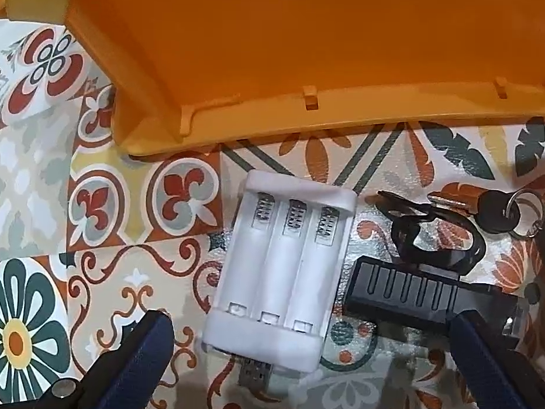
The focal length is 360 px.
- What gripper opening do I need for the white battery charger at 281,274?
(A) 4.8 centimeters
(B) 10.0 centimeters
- A
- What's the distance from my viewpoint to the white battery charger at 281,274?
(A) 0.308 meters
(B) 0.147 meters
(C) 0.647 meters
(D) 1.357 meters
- B
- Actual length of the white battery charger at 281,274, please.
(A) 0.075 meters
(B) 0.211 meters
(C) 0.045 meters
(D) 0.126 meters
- A
